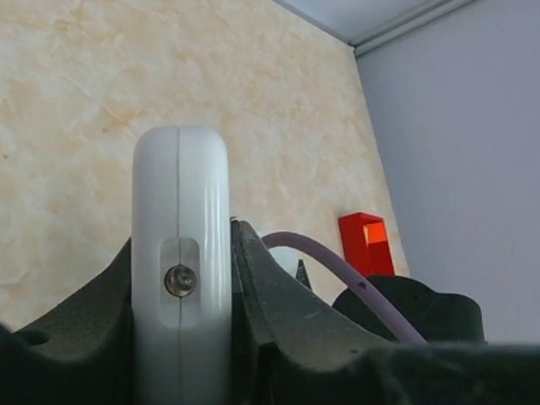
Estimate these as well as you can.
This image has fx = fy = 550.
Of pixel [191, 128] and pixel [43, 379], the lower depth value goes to pixel [43, 379].
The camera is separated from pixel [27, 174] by 38.2 centimetres.
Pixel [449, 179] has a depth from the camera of 90.7 centimetres.
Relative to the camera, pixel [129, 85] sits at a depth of 49.3 centimetres.
